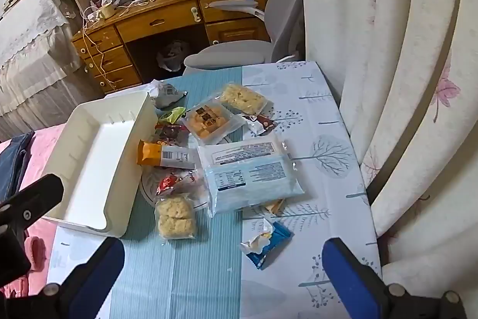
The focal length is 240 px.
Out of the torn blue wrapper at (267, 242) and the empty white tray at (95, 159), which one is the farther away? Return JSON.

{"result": "empty white tray"}

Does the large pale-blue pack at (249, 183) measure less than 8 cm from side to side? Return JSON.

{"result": false}

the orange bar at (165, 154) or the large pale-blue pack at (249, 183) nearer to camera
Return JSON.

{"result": "large pale-blue pack"}

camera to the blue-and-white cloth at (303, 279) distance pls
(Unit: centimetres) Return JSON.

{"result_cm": 31.9}

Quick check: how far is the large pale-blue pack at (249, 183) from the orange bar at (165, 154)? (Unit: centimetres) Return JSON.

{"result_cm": 17.0}

